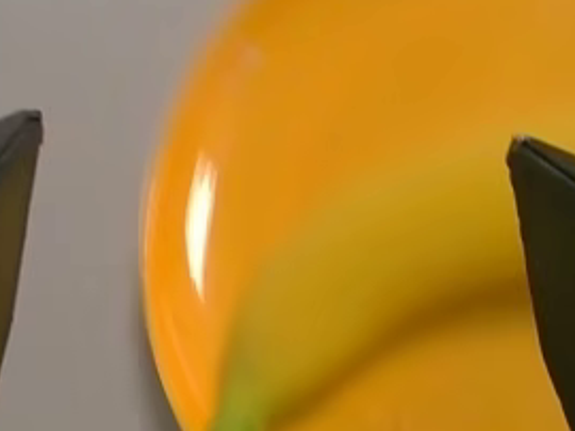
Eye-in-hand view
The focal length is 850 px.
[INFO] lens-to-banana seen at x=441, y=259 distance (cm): 21.1
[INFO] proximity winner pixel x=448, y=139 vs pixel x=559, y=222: pixel x=559, y=222
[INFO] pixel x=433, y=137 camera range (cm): 22.9
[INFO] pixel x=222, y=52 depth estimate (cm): 24.8
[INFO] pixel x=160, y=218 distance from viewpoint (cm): 23.8
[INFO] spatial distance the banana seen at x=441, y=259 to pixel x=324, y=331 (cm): 3.3
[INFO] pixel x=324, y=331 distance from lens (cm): 21.2
